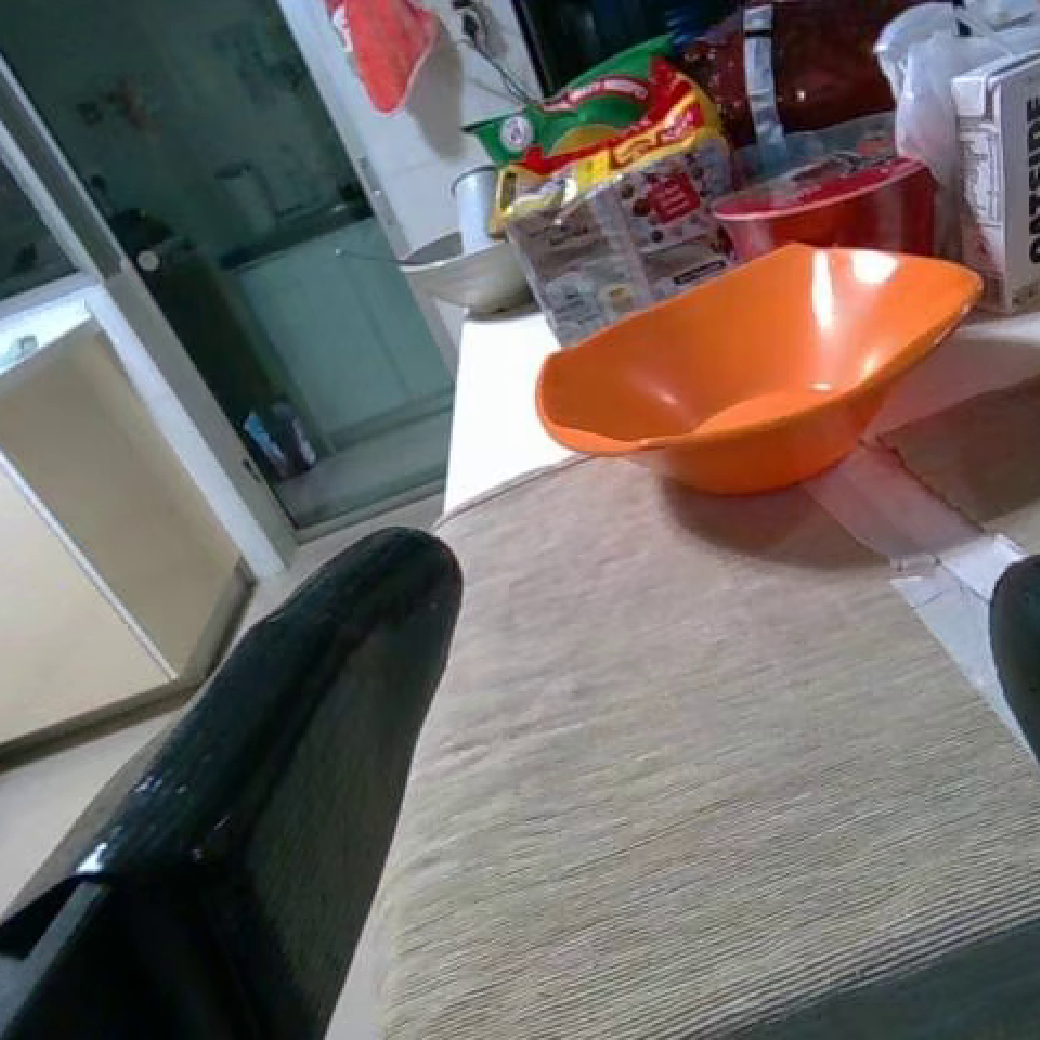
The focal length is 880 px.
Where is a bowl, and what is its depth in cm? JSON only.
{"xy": [757, 369], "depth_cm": 45.8}
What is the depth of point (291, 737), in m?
0.065
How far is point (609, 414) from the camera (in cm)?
42.1
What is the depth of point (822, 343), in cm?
44.6
